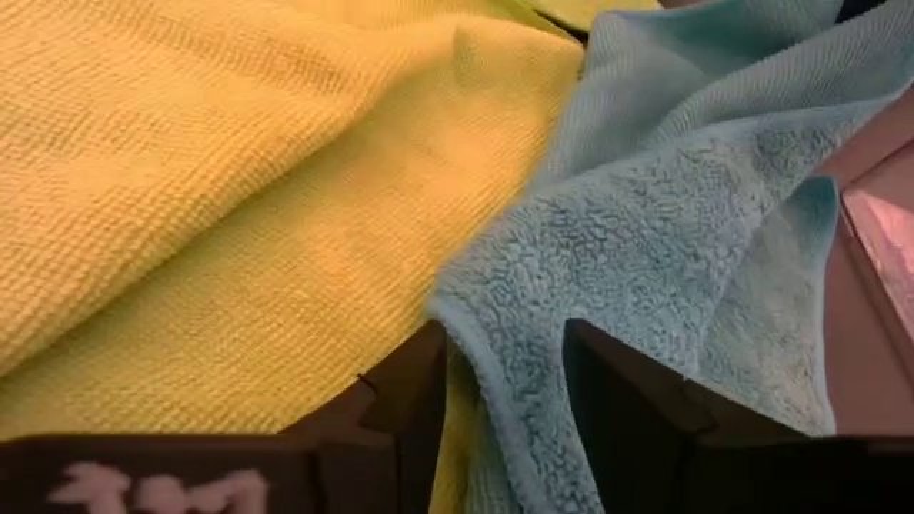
TCP correction for the cloth seen at (661, 240) = Right 47 mm and up 14 mm
viewer distance to the cloth seen at (661, 240) = 131 mm
